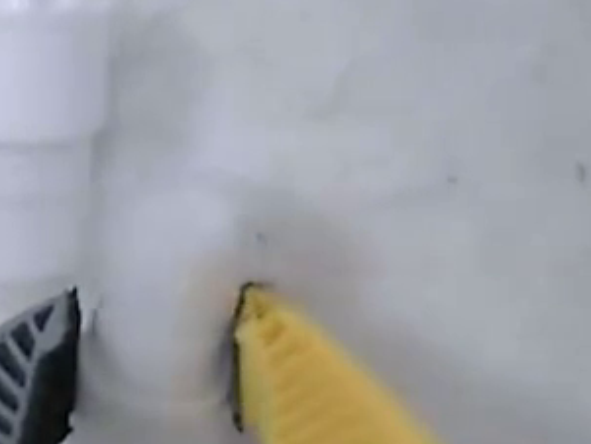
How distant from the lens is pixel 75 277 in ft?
0.461

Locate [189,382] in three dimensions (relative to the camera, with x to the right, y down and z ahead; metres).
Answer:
(-0.015, 0.022, 0.123)

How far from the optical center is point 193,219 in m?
0.129

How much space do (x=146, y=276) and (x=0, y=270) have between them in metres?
0.034

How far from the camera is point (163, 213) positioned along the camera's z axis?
0.424 ft

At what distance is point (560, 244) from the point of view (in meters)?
0.128

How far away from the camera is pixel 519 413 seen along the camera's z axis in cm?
13.5

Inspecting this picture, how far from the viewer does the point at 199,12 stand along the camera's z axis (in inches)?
5.04

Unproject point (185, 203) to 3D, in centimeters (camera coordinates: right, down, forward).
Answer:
(-1.6, -0.3, 13.2)

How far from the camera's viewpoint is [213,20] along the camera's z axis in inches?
5.04

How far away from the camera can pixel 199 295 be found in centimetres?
12.3

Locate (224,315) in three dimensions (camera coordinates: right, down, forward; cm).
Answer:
(-1.0, 1.3, 12.5)

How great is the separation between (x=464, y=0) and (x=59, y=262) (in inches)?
2.86

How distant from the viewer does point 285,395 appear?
0.111 metres

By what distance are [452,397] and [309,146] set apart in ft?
0.139

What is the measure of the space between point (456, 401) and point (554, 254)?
0.085ft

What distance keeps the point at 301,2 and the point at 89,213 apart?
0.151 feet

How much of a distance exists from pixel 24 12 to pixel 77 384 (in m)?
0.056
